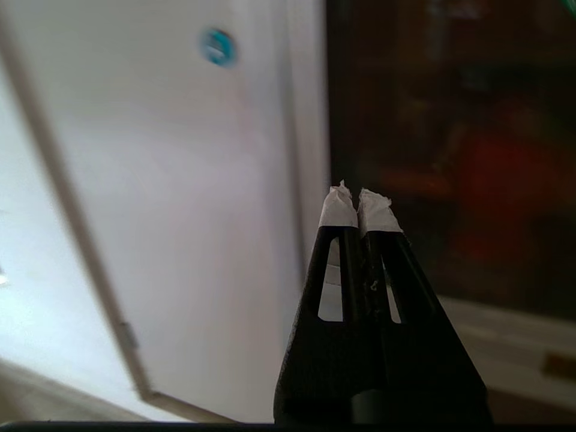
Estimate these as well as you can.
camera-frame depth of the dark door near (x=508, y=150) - 34.4 cm
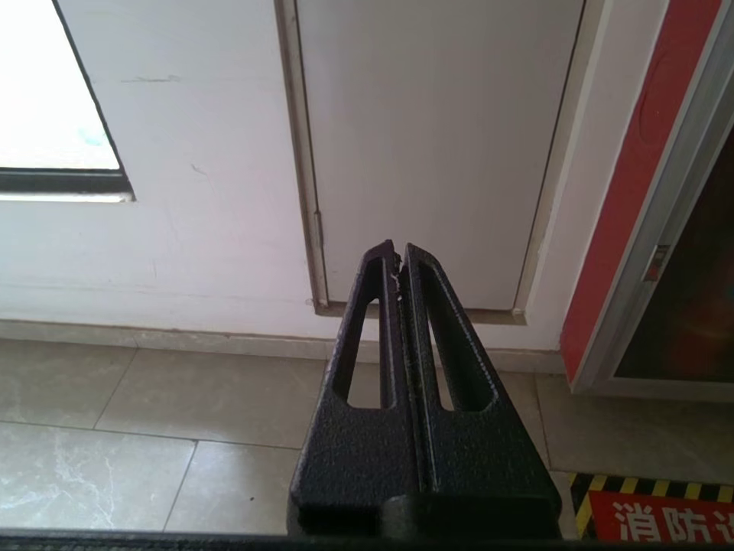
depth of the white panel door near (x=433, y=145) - 104.6 cm
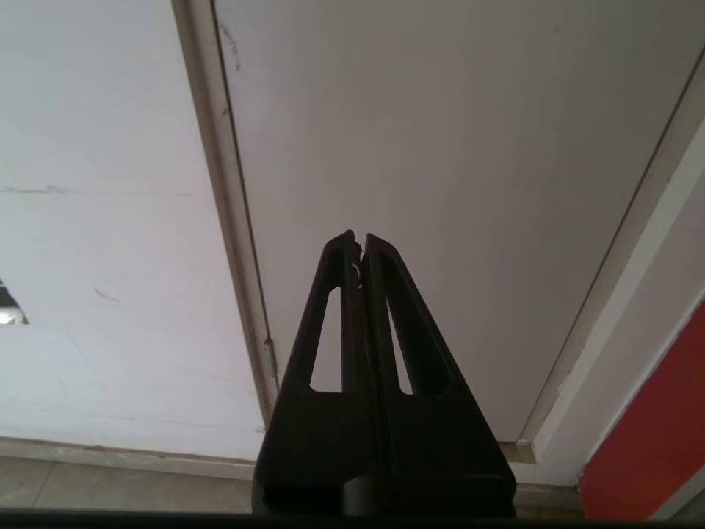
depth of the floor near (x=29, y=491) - 111.1 cm
